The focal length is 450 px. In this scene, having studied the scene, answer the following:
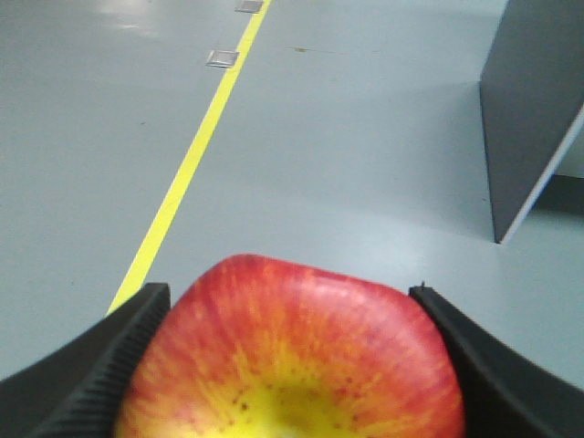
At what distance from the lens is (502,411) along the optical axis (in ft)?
0.262

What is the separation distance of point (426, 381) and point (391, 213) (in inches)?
52.88

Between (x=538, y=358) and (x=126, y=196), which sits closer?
(x=538, y=358)

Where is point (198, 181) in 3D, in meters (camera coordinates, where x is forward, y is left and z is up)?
(1.512, 0.313, 0.076)

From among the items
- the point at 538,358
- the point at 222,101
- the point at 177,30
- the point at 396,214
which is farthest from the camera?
the point at 177,30

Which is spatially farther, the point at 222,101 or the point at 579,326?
the point at 222,101

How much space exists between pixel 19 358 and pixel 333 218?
921mm

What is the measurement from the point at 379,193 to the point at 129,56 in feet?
4.227

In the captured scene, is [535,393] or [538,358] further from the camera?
[538,358]

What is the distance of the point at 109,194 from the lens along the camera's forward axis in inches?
58.34

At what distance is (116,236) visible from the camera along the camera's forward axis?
1.376 m

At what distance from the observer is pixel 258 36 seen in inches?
81.39

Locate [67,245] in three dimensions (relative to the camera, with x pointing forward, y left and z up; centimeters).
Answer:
(136.1, 67.0, -12.4)

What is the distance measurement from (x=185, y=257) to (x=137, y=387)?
1.267m

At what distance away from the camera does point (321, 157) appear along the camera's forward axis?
1.570 m

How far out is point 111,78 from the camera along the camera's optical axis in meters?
1.893

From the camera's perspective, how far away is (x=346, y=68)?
1.892 meters

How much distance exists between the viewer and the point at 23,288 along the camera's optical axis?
1271 mm

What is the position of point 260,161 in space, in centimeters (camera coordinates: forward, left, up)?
(156.1, 10.9, 14.5)

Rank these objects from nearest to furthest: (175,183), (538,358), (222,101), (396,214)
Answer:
(538,358)
(396,214)
(175,183)
(222,101)

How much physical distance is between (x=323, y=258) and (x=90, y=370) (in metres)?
1.238

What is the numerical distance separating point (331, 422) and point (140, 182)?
4.982ft

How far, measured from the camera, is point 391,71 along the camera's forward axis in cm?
187.1
